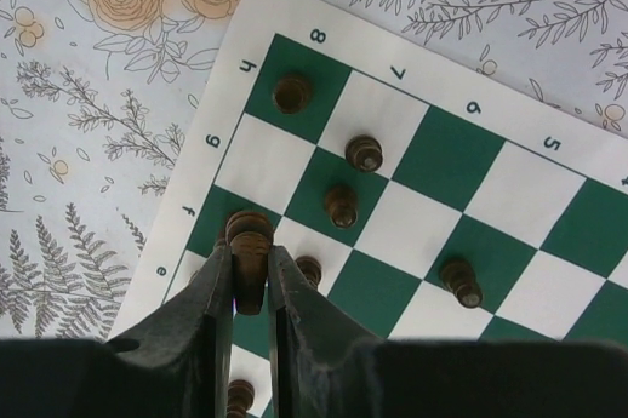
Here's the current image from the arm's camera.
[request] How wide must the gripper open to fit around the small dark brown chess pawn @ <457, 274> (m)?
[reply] roughly 0.013 m
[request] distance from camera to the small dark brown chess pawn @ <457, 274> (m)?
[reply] 0.215 m from the camera.
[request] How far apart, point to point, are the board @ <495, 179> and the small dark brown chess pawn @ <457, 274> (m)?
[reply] 0.046 m
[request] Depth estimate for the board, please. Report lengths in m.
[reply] I'd say 0.211 m.
